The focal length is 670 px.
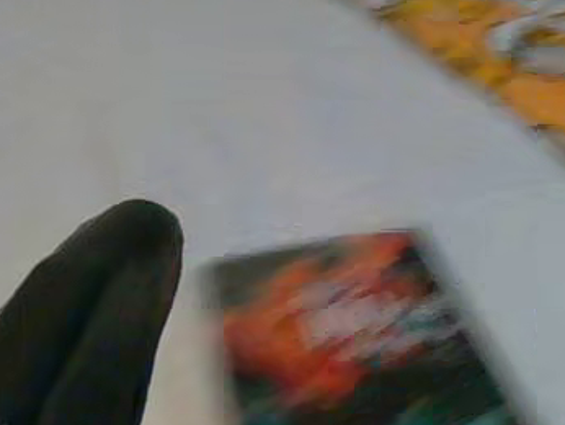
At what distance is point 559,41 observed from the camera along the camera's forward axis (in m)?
0.737

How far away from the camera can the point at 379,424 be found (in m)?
0.324

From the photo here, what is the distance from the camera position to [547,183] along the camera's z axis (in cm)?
50.3

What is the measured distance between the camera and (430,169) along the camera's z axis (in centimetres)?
52.7

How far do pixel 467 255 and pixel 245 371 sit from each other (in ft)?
0.564

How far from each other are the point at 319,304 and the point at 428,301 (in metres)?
0.066

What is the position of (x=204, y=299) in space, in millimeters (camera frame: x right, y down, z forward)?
(-45, 52, 402)

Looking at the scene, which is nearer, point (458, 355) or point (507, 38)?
point (458, 355)

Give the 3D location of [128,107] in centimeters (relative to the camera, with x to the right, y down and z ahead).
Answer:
(-14.4, -9.9, 63.4)

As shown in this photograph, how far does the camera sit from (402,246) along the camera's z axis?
0.436 meters

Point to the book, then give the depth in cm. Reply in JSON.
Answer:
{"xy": [376, 399], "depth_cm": 33.6}

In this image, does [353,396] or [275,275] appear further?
[275,275]

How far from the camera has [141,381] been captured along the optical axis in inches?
3.64

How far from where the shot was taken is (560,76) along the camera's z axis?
651mm

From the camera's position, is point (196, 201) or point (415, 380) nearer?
point (415, 380)

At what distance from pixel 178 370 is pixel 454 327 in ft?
0.509

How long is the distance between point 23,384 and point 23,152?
0.538 meters

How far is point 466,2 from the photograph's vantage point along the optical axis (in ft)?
2.906
